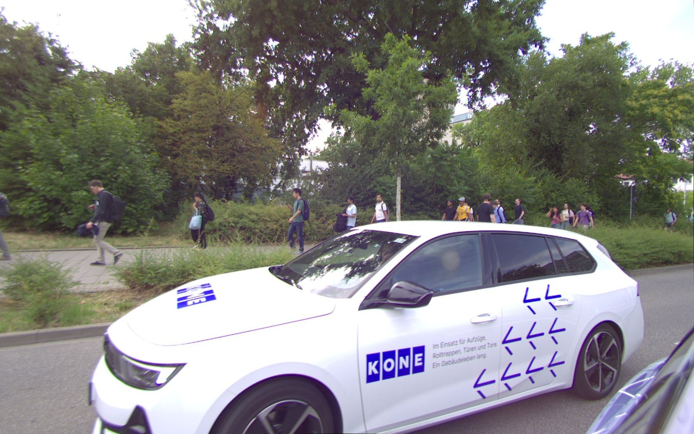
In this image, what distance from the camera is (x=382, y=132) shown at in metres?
6.36

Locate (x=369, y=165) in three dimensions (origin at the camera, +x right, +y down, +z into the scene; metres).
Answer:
(1.11, -1.88, 14.70)

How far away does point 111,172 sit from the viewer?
12543 millimetres

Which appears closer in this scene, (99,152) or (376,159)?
(376,159)

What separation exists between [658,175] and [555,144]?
941cm

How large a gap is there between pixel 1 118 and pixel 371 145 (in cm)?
1954

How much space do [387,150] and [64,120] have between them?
11397mm

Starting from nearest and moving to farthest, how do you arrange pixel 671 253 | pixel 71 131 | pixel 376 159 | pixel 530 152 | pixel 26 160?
pixel 376 159 → pixel 671 253 → pixel 26 160 → pixel 71 131 → pixel 530 152

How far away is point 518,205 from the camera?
15.4m

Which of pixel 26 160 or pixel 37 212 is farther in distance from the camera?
pixel 26 160

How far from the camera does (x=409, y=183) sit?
602 inches

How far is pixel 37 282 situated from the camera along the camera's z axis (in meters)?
4.59

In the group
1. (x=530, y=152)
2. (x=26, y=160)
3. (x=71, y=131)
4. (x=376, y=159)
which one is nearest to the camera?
(x=376, y=159)

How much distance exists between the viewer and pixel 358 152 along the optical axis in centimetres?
1691

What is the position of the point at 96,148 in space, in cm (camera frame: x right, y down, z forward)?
(-821, -208, 1197)

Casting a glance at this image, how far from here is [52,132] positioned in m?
12.1

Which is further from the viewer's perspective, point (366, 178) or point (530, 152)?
point (530, 152)

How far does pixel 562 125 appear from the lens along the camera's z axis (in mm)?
20381

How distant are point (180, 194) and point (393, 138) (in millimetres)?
19107

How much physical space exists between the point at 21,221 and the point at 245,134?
42.1 ft

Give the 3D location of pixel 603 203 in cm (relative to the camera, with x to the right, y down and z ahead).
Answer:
(1634, -55, 2246)

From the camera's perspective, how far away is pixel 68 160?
426 inches

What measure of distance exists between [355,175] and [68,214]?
32.2 ft
